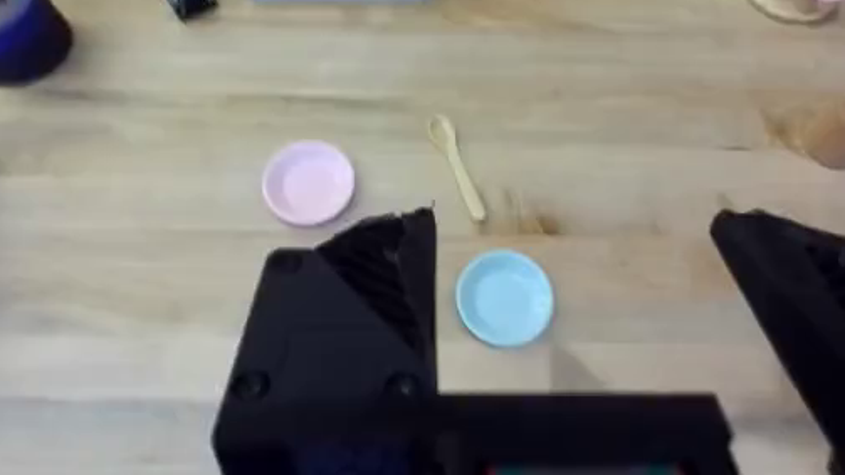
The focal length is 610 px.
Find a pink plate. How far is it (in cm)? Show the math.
Pixel: (309, 175)
Endpoints: (262, 183), (353, 183)
Apparent span = 353 - 262 = 91 px
Real span ≈ 7.8 cm
Distance from the camera = focal length × real span / apparent span = 610 × 7.8 / 91 = 52.3 cm
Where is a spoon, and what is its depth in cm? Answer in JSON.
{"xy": [439, 125], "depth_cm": 57.6}
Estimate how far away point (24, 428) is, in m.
0.45
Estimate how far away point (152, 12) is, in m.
0.62
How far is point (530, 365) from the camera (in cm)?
48.8
